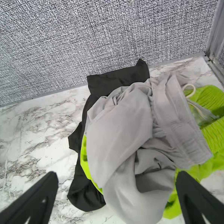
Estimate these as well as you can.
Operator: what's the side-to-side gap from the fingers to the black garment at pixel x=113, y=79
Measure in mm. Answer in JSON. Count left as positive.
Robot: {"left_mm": 10}
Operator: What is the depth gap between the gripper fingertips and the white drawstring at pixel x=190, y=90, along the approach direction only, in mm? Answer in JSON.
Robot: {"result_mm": 201}
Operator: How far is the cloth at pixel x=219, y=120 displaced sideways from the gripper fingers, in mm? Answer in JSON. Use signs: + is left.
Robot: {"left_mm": -202}
